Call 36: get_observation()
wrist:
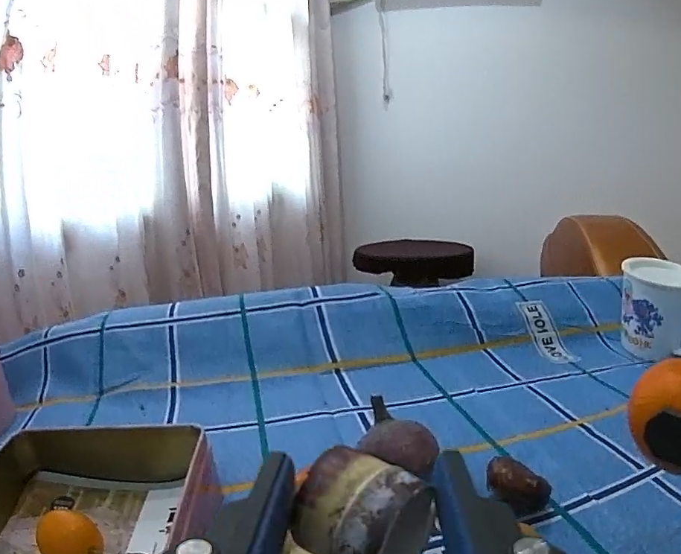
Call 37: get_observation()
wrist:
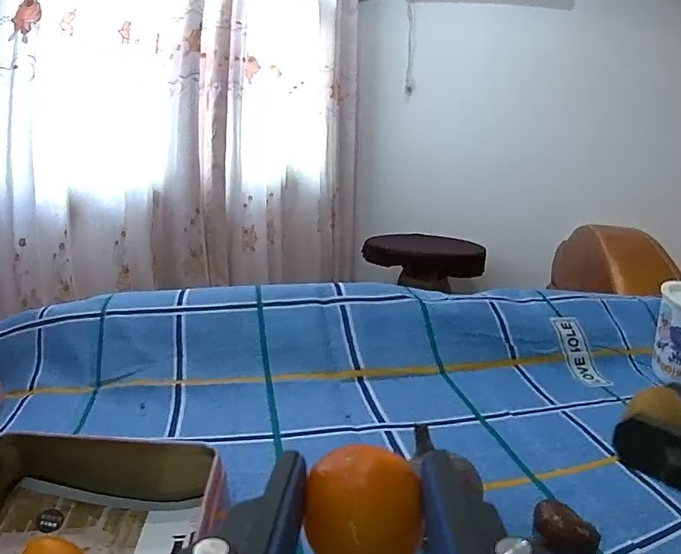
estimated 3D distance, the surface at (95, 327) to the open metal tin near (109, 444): 21 centimetres
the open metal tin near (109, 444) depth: 21 centimetres
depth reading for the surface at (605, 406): 34 centimetres
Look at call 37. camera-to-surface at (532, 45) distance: 218 centimetres
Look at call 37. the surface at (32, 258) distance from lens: 88 centimetres
